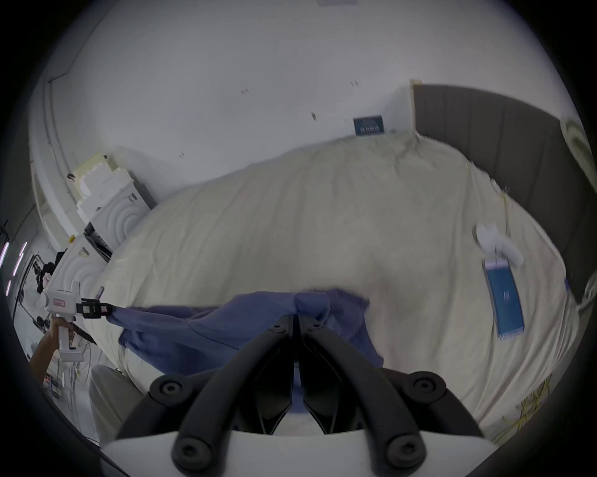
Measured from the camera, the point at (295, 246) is 38 cm away.
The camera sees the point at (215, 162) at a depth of 110 cm.
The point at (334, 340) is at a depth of 7 cm.
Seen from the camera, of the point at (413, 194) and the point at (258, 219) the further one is the point at (258, 219).
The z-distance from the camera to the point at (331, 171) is 58 cm.
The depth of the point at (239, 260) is 40 cm.
